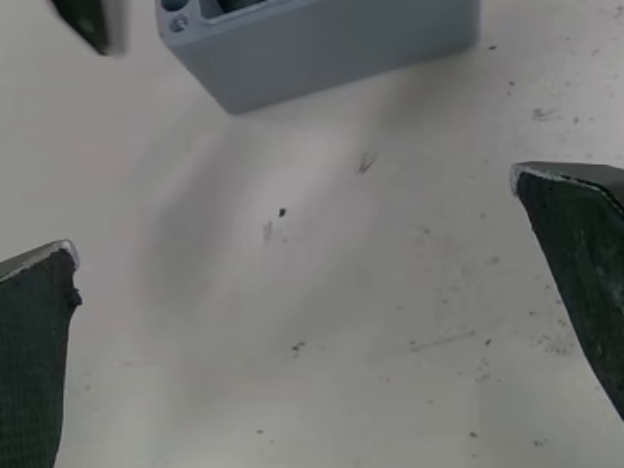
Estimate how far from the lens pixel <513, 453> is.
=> ~13.9 cm
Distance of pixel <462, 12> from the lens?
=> ~14.8 cm
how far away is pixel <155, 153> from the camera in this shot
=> ~18.0 cm
